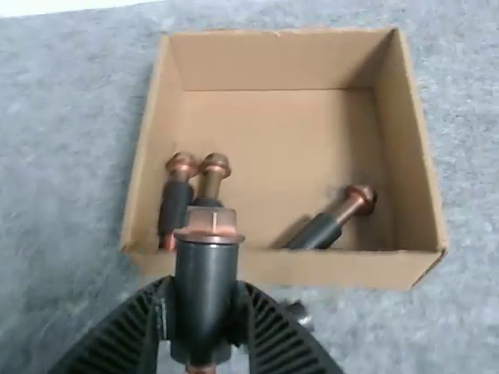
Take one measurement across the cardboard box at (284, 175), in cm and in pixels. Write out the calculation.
Actual span ≈ 15.9 cm
Opposite edges: (282, 283), (289, 30)
Span in the image = sqrt((289 - 282)^2 + (283 - 30)^2) = 253 px
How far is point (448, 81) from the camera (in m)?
0.296
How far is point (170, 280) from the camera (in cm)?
12.4
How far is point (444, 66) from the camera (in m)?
0.305
